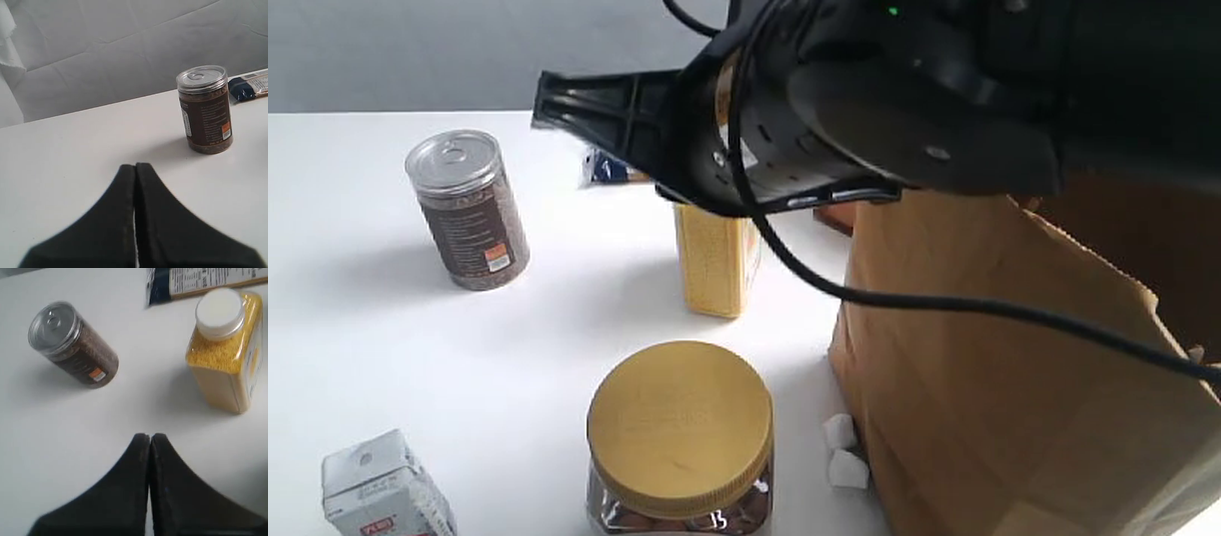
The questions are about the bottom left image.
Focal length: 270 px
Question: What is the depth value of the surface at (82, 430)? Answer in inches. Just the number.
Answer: 17.6

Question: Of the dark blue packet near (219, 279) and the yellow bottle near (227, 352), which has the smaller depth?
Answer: yellow bottle

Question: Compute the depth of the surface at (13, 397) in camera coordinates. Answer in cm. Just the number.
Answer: 53.9

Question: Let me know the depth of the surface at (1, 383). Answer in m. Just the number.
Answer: 0.568

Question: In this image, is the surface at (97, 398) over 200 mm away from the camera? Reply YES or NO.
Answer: YES

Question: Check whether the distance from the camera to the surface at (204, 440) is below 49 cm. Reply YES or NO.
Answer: YES

